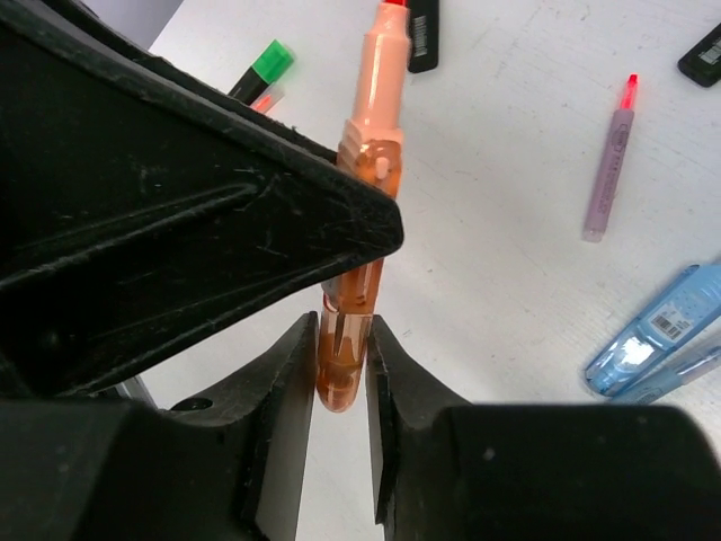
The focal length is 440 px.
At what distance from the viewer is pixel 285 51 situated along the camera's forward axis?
1.276 ft

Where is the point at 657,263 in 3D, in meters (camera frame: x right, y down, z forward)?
(0.166, -0.008, 0.245)

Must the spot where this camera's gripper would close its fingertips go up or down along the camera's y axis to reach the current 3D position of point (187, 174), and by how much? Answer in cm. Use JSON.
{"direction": "up", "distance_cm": 3.6}

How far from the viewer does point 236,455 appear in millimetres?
64

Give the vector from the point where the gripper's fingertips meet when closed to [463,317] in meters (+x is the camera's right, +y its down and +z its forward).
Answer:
(0.073, 0.009, 0.136)

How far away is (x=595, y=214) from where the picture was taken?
0.839 feet

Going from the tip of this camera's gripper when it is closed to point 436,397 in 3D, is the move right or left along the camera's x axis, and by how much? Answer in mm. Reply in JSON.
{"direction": "right", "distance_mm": 20}

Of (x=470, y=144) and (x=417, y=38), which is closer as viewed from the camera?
(x=470, y=144)

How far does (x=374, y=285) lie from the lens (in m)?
0.117

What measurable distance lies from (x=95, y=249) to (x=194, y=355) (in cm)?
32.4

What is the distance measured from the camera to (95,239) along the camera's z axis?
7.8 centimetres

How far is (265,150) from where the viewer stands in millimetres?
84

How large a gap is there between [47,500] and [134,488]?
12mm

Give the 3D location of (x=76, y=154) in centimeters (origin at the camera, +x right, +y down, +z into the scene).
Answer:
(-4.9, -2.1, 7.5)

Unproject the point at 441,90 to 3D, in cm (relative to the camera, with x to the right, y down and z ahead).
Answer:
(5.9, -13.8, 32.6)

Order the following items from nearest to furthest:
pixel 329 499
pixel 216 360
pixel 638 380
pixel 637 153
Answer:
pixel 638 380
pixel 637 153
pixel 329 499
pixel 216 360

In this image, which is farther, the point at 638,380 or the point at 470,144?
the point at 470,144

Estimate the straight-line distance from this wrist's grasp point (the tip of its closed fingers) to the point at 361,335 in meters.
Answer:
0.026

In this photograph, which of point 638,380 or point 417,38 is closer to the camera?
point 638,380

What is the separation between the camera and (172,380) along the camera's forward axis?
38.3 cm

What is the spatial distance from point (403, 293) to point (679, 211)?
16.9 centimetres

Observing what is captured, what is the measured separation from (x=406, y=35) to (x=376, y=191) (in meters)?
0.035

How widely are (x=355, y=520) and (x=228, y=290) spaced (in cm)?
25.2

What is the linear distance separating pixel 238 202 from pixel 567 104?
271 mm

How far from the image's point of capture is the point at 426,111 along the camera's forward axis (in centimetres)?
32.7

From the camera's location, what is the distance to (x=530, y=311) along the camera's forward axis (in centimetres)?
26.8

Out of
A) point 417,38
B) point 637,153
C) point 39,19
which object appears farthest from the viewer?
point 417,38
